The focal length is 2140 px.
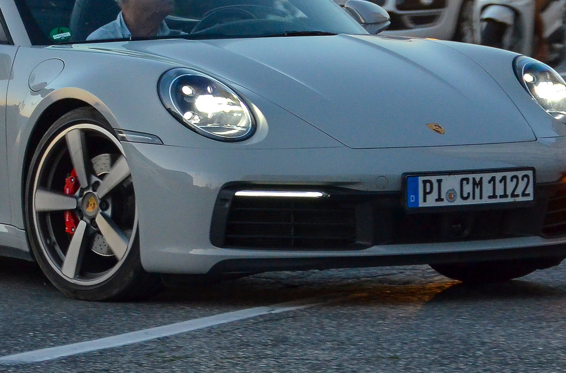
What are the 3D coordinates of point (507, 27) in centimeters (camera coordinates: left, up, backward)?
(-159, 113, -1525)

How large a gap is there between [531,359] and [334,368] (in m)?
0.53

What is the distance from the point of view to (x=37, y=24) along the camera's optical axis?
24.3 feet

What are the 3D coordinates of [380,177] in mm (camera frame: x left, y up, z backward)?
(-295, 28, -6501)

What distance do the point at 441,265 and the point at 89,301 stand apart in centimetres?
114

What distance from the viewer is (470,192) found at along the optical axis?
660 cm

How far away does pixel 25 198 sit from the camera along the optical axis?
23.0ft

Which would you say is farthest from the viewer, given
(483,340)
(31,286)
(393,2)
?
(393,2)

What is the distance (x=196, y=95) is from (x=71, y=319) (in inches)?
31.4

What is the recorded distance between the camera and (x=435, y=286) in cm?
725

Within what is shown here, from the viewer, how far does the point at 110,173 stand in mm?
6752

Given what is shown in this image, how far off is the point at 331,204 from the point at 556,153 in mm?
819

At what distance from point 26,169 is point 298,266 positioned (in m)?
1.04

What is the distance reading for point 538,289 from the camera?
281 inches

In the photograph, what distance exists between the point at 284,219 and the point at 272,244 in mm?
90

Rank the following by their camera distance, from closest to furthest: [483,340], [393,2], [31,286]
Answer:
[483,340]
[31,286]
[393,2]

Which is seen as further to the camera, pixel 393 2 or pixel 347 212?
pixel 393 2

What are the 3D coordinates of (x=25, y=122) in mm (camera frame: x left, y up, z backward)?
(846, 209, -7020)

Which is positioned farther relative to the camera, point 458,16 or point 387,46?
point 458,16

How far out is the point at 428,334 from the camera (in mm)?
6135

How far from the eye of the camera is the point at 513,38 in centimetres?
1531

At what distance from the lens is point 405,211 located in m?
6.52
